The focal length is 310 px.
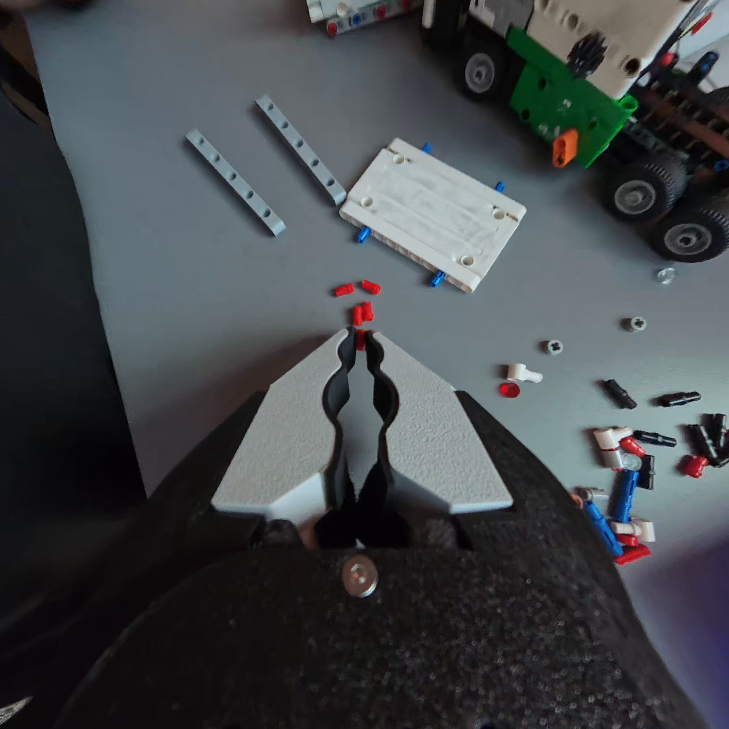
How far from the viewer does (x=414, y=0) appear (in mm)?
191

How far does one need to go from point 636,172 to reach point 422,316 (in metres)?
0.123

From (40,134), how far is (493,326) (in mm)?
279

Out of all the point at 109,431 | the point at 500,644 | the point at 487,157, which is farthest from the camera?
the point at 487,157

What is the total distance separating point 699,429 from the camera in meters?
0.146

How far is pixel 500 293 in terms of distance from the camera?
0.546 feet

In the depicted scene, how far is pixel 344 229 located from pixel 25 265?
15.6 cm

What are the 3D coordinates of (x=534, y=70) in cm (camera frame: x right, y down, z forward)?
(8.4, -14.5, 15.1)

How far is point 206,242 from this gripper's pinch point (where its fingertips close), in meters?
0.110

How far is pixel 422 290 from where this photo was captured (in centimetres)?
16.8

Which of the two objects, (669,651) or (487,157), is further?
(487,157)

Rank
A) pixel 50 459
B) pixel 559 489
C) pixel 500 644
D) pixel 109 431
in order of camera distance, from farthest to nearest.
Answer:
pixel 109 431
pixel 50 459
pixel 559 489
pixel 500 644

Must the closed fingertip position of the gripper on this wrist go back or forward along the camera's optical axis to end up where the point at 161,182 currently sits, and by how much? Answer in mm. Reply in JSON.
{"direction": "forward", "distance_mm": 33}

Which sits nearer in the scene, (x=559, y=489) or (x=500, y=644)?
(x=500, y=644)

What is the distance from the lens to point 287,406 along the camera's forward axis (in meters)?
0.090

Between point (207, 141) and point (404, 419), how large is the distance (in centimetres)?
20.4

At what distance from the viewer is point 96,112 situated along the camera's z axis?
19.6 cm

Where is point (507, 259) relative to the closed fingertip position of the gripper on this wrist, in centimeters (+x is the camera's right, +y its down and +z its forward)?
(8.0, -4.3, 1.8)

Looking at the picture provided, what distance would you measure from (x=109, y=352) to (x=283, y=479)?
0.162 m

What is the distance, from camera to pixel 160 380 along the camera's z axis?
0.164 metres

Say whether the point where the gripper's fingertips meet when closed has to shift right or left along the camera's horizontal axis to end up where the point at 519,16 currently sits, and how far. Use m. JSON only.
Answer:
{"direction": "right", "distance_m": 0.072}

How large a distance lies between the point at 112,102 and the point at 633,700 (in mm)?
328

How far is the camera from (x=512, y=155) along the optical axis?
7.13 inches

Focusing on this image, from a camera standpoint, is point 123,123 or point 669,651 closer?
point 669,651

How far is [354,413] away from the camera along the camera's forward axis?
15.8cm

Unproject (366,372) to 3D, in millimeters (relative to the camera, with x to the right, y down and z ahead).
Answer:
(1, 4, 161)

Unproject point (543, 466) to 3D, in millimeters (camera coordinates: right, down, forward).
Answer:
(42, 24, 72)
